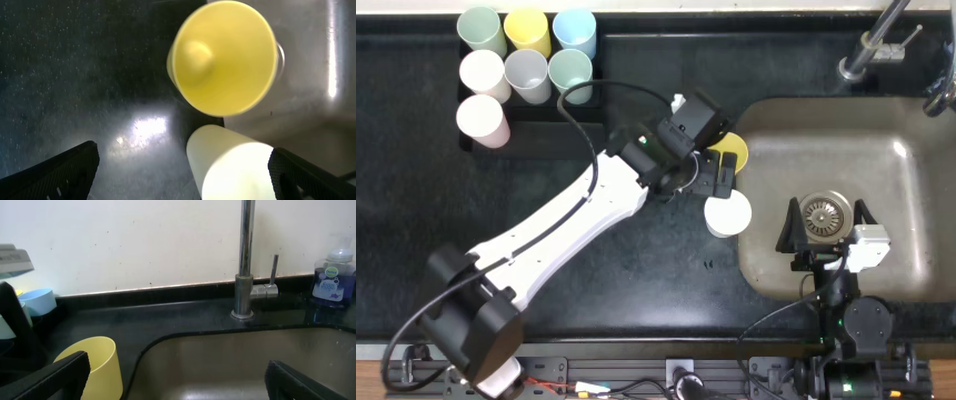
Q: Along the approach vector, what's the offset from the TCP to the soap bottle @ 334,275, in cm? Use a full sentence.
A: Measured along the approach axis, the fingertips are short of the soap bottle @ 334,275 by 30.1 cm.
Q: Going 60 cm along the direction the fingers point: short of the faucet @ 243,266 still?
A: no
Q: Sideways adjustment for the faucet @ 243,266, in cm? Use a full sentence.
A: The off-center distance of the faucet @ 243,266 from the gripper centerline is 12.9 cm right.
